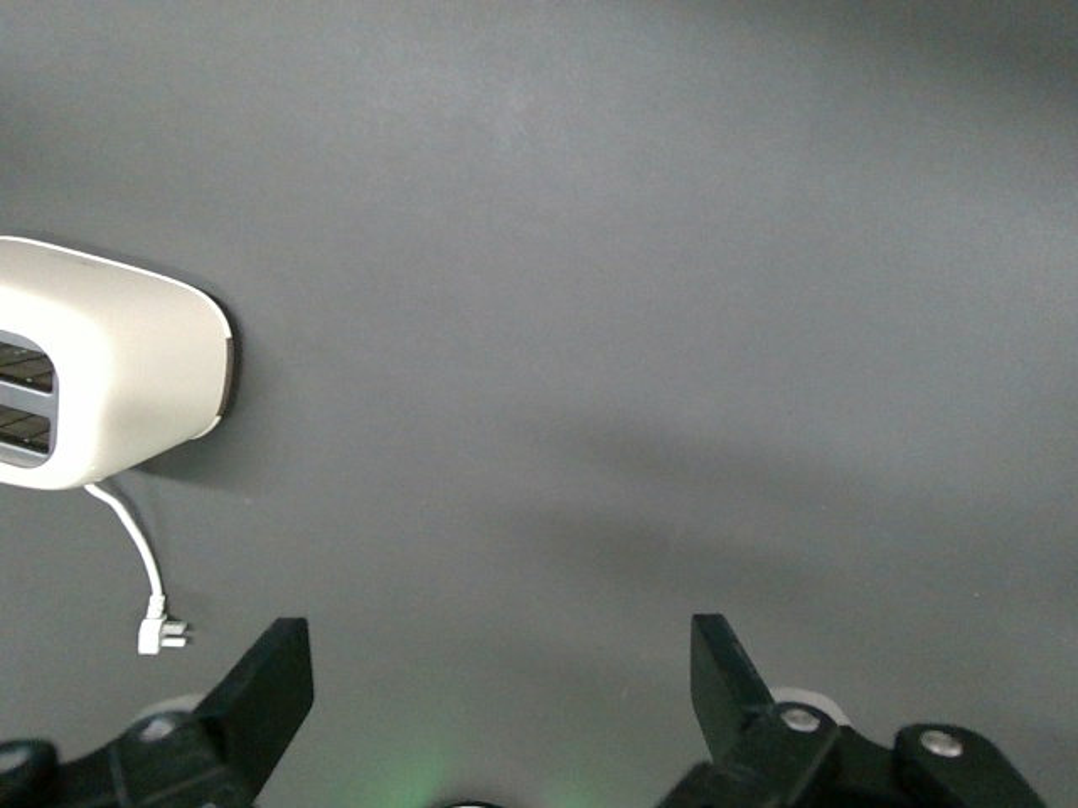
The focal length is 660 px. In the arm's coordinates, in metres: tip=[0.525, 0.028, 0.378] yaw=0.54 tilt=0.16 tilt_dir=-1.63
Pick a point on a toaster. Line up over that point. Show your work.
Toaster: pixel (101, 361)
Going straight down, the gripper lands at: (574, 384)
Gap right in the image: about -0.288 m
Gap up in the image: about 0.044 m
Image right, in the arm's axes = (cos(yaw), sin(yaw)) = (cos(0.54), sin(0.54)) = (0.858, 0.514)
Image up, in the arm's axes = (-sin(yaw), cos(yaw)) = (-0.514, 0.858)
Move = gap right * image right + gap up * image up = -0.288 * (0.858, 0.514) + 0.044 * (-0.514, 0.858) = (-0.270, -0.110) m
Target = tip + move = (0.525, 0.028) + (-0.270, -0.110) = (0.255, -0.082) m
Distance to move = sqrt((-0.270)^2 + (-0.110)^2) = 0.292 m
Lined up before moving (within 0.02 m)? 0.292 >= 0.02, so no
